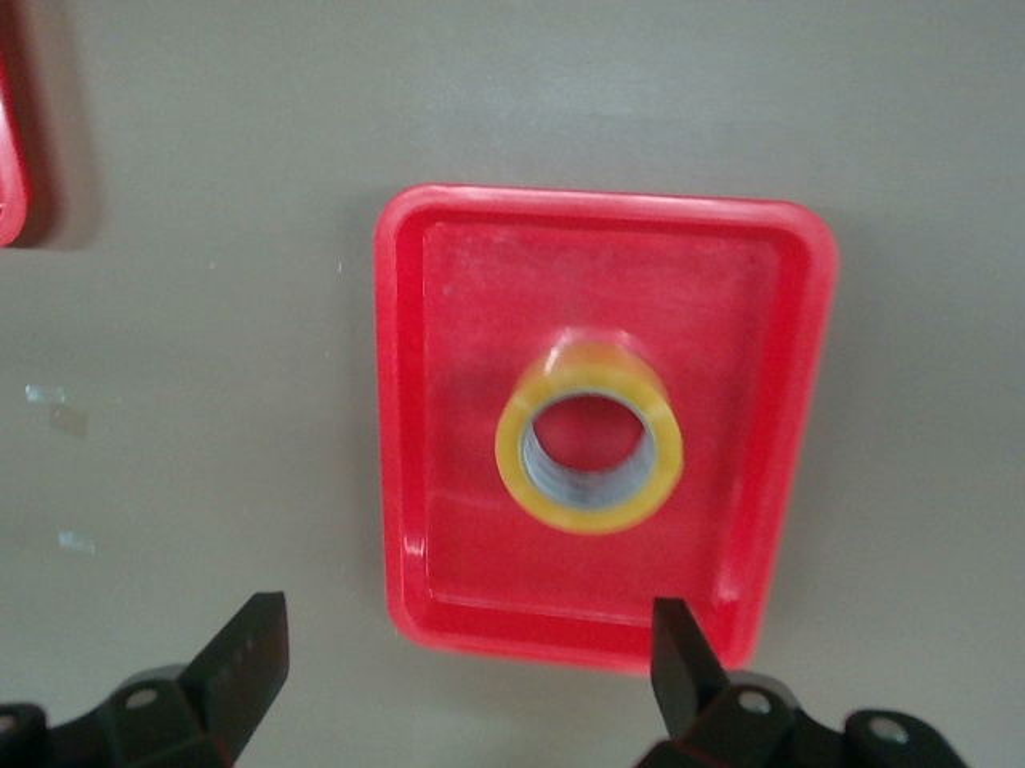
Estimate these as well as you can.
Prompt: In three-dimensional space, how far apart are the red tray @ (716, 284) and the tape @ (610, 500), in mm?
Response: 149 mm

Prompt: width check, the red tray @ (716, 284) vs 130 mm: is it wider
Answer yes or no.
Response: yes

Prompt: Along the viewing direction, how far away is the red tray @ (716, 284), in mm?
Response: 379 mm

Prompt: How far from the camera would you say the tape is, in mm?
Response: 390 mm

